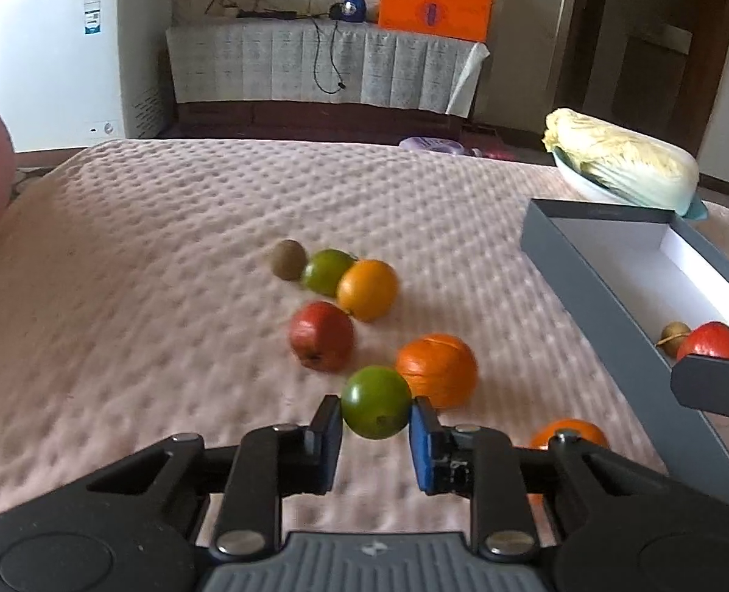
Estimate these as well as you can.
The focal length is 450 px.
From where the picture was taken, pixel <107, 399> is about 20 centimeters away.
From the viewpoint of this photo, pixel <608, 331> is 24 centimeters away.
Comparing pixel <482, 16> and pixel <362, 420>, the more distant object is pixel <482, 16>.
Pixel <195, 254> sits 31 centimeters from the camera.
Pixel <173, 510> is at a depth of 7 centimeters.
In this image, the depth of pixel <575, 30> is roughly 174 centimeters.
The actual distance between pixel <608, 331> and pixel <173, 510> is close to 25 centimeters.
